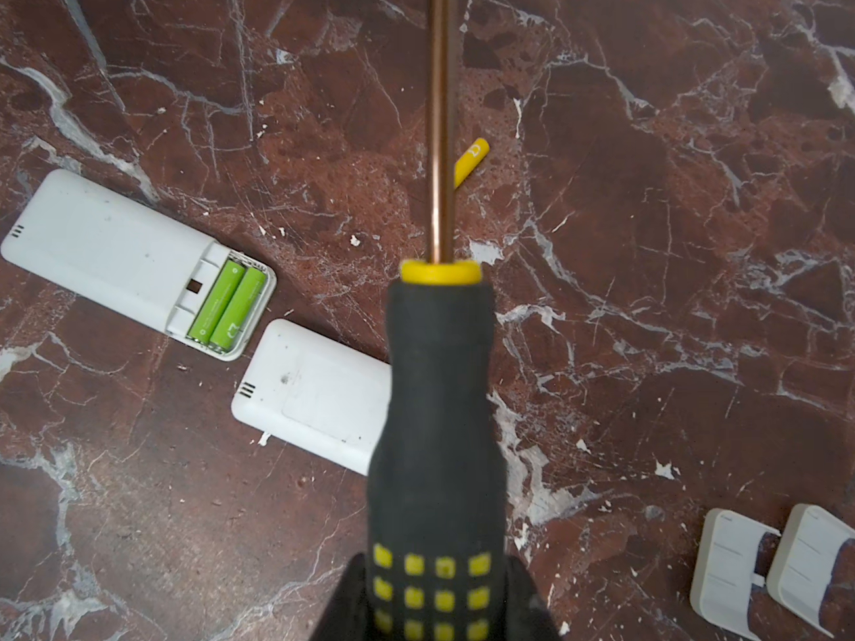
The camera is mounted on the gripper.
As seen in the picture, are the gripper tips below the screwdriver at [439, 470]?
yes
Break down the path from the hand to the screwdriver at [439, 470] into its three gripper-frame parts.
right 0.2 centimeters, then up 3.8 centimeters, then back 1.0 centimeters
